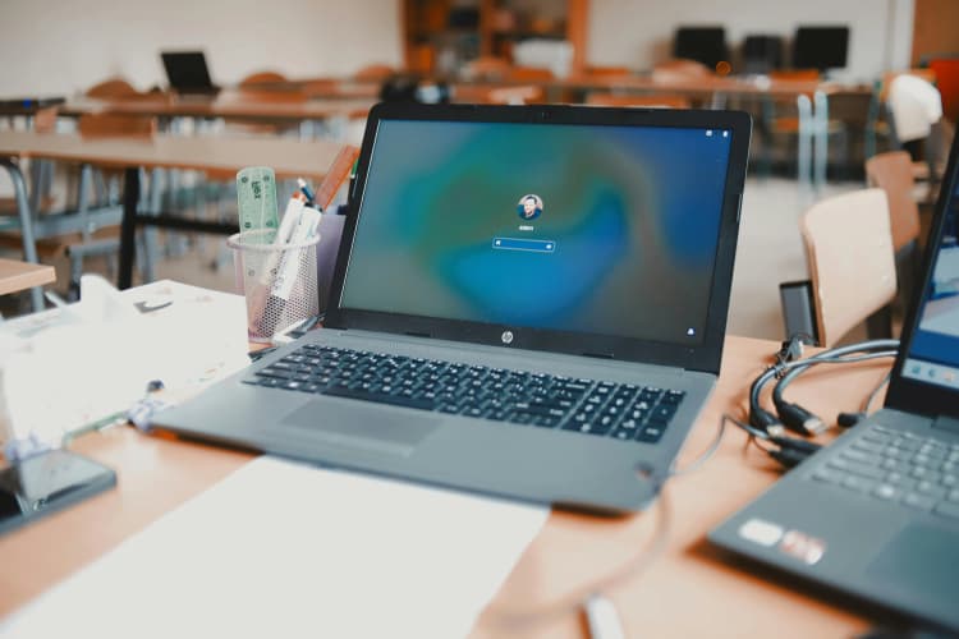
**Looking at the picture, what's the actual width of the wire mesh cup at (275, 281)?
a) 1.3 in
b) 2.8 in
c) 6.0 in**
b

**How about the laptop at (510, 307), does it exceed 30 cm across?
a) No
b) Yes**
b

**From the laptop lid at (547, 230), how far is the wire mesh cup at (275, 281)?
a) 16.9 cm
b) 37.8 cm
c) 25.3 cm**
c

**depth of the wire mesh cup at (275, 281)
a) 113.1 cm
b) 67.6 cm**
a

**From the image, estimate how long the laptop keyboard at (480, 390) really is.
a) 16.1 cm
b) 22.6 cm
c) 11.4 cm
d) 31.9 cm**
d

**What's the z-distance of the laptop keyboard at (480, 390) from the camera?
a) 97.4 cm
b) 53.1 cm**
a

